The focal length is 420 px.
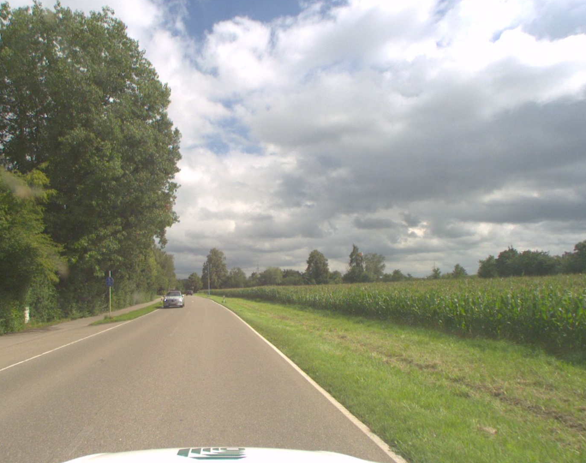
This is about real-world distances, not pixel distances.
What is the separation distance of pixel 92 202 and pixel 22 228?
6804mm

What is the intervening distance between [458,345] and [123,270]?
31.4 m

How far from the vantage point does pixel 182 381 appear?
6464 millimetres

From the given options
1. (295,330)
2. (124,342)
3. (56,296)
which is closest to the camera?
(124,342)

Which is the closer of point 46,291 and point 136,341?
point 136,341

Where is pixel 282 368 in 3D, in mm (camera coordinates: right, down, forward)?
(-238, 2607, 7866)

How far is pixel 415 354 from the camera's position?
10.7 m

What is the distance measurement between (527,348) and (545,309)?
1925 mm

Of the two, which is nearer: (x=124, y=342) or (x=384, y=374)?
(x=384, y=374)

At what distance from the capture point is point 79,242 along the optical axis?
83.4ft

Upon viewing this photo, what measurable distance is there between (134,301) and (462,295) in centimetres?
4807

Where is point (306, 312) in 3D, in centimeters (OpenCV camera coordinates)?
(76, 579, 3046)

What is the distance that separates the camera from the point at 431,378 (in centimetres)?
782

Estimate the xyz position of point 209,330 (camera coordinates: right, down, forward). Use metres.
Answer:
(-3.23, 3.71, 15.18)

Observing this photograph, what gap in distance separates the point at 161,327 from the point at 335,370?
11.1m

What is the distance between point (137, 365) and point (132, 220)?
74.7ft

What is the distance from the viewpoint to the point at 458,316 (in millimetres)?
16252

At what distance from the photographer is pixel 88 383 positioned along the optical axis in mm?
6154

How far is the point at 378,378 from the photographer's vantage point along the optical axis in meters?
7.18

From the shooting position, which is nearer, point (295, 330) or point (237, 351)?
point (237, 351)

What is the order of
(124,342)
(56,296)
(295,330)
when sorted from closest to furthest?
(124,342) → (295,330) → (56,296)

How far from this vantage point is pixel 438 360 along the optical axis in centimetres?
954

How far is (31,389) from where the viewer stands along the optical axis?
18.6ft
